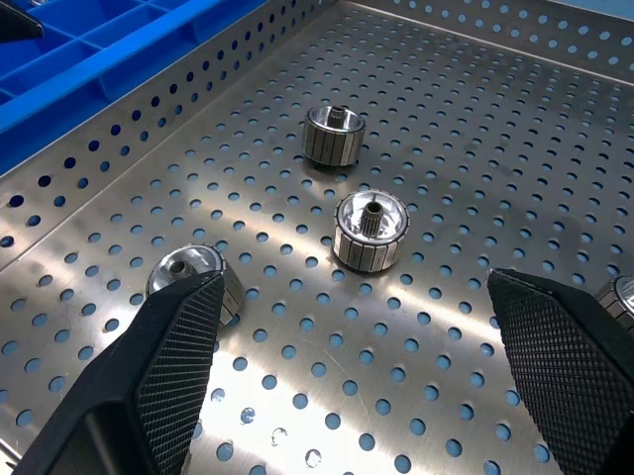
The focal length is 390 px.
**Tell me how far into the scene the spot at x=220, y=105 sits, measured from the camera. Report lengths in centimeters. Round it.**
31 centimeters.

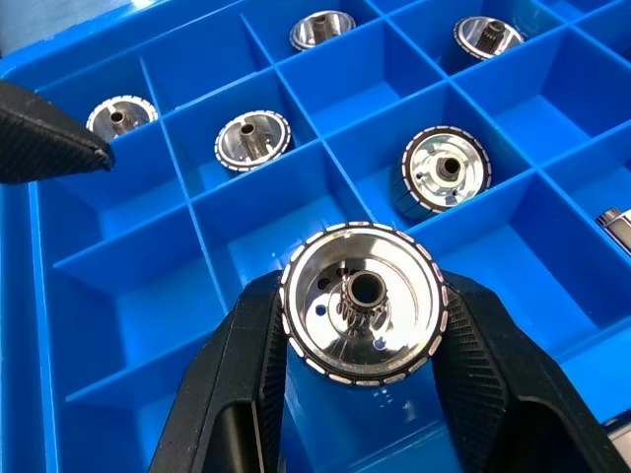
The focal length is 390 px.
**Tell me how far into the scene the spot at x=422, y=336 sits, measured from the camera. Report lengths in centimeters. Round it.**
8 centimeters.

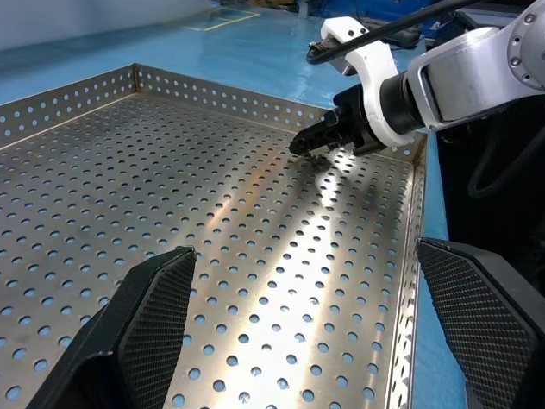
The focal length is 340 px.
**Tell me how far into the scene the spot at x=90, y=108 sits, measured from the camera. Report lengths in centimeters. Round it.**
41 centimeters.

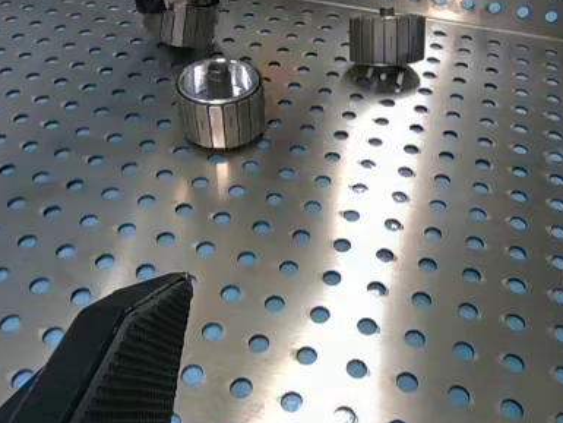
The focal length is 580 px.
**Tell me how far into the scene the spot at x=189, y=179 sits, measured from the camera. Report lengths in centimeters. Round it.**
23 centimeters.

